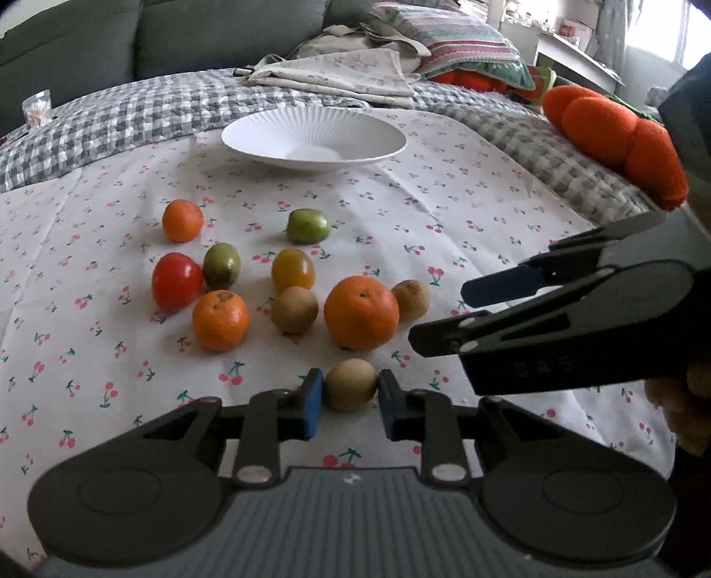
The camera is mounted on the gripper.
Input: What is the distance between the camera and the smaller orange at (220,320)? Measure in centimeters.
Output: 17.1
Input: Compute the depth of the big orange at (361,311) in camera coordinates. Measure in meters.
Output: 0.174
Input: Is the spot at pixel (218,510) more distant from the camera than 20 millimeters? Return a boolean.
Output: true
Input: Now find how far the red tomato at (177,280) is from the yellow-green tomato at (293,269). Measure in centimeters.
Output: 7.5
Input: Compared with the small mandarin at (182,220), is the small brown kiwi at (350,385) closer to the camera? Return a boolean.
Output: true
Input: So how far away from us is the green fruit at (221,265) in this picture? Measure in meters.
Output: 0.206
